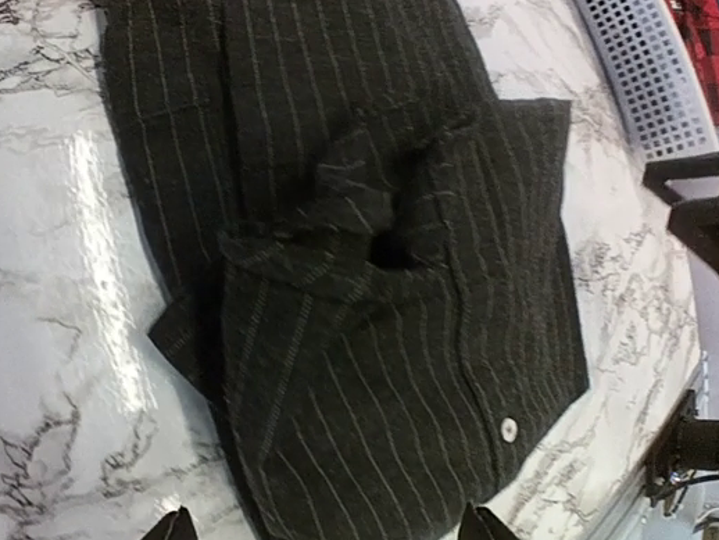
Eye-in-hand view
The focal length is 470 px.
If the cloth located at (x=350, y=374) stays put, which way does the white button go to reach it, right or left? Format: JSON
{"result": "left"}

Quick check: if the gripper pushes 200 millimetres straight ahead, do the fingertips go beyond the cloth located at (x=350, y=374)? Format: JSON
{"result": true}

